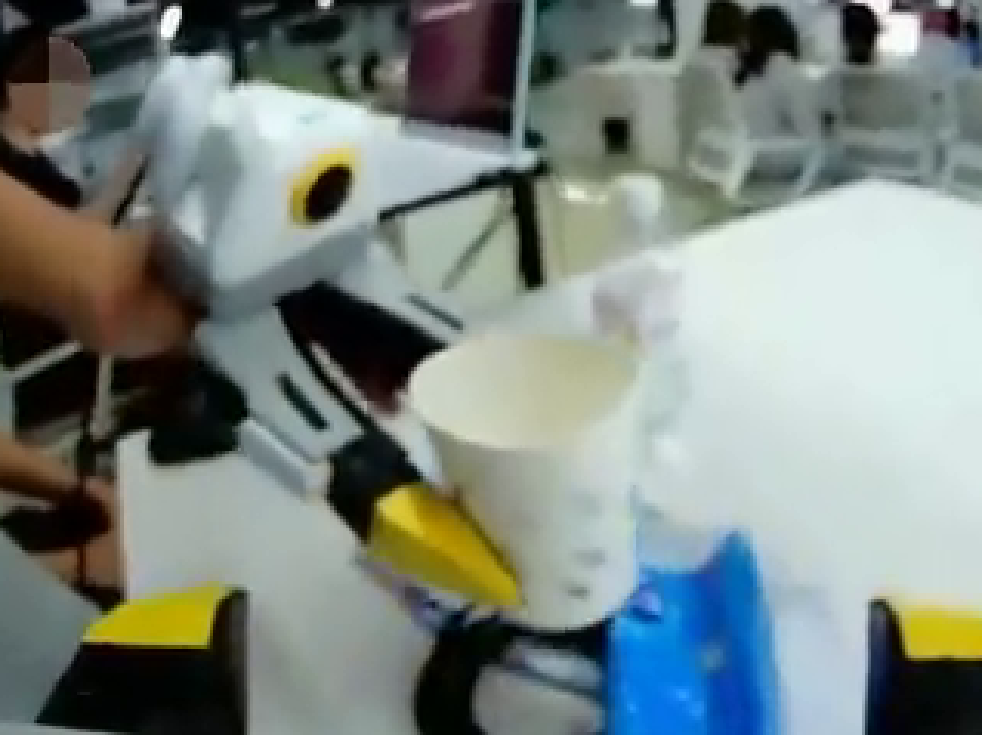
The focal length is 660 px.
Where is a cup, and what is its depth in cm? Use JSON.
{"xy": [526, 412], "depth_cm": 19.5}
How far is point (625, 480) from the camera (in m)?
0.175
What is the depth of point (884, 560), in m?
0.309
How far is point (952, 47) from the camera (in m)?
2.802
